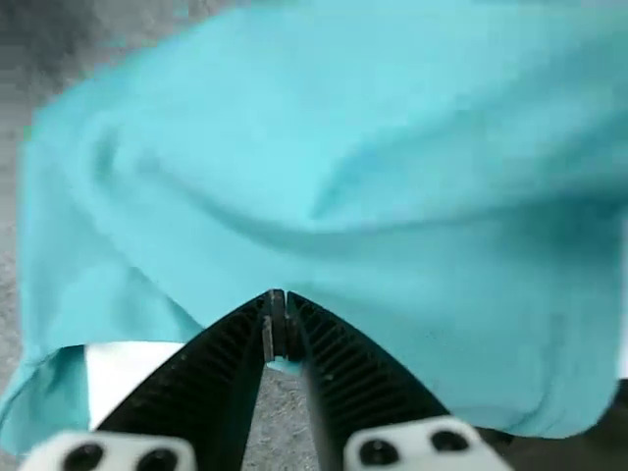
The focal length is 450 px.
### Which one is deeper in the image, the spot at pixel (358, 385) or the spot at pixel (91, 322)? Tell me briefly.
The spot at pixel (91, 322) is further.

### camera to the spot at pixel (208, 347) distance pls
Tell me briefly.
10.5 cm or so.

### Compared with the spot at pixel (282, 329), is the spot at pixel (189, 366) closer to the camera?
yes

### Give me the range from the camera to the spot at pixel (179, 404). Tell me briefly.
Roughly 8.6 cm from the viewpoint.

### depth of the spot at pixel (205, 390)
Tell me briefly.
Estimated at 9.1 cm.

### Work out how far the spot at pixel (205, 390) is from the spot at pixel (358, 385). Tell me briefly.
My estimate is 3.1 cm.

